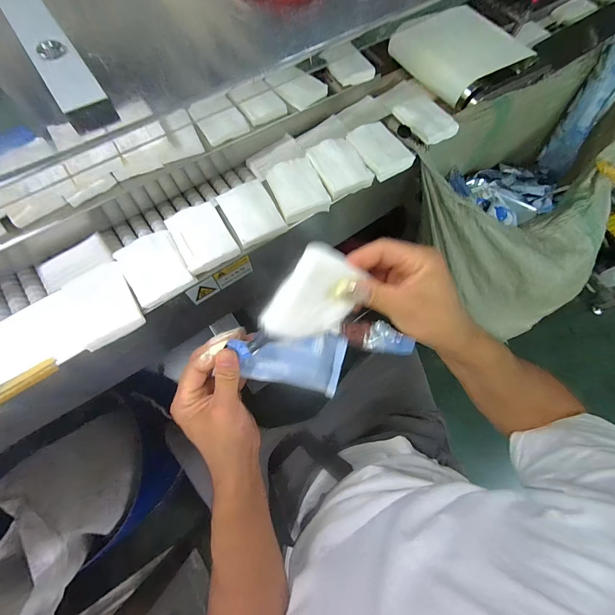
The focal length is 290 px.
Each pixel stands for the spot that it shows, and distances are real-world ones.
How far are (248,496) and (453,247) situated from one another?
624mm

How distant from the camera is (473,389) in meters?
0.357

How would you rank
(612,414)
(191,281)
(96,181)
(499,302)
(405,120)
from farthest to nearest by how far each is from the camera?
(612,414) → (499,302) → (405,120) → (96,181) → (191,281)

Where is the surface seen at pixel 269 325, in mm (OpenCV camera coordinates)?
(-40, 19, 298)

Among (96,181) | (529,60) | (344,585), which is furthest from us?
(529,60)

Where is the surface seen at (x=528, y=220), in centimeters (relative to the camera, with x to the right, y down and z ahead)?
(58.7, -23.2, 76.4)

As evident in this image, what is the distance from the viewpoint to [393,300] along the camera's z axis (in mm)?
278

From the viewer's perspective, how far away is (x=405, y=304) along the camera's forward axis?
0.907 feet

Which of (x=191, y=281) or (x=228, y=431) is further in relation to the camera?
(x=191, y=281)

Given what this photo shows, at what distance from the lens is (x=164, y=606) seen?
745 mm

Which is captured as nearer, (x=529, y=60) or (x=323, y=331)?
(x=323, y=331)

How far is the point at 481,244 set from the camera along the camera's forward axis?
633mm

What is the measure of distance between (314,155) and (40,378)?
486 millimetres

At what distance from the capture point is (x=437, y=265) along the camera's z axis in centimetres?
27.3

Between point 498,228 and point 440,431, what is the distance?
433mm

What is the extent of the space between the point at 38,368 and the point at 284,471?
16.50 inches

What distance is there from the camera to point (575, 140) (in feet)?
2.484

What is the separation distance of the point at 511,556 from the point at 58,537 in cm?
69.7

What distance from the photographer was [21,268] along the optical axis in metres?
0.469

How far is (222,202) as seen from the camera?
1.387 feet

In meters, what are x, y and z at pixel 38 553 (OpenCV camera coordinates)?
(-0.454, 0.415, 0.485)

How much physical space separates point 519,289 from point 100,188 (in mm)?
920

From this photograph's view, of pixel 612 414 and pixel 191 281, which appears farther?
pixel 612 414
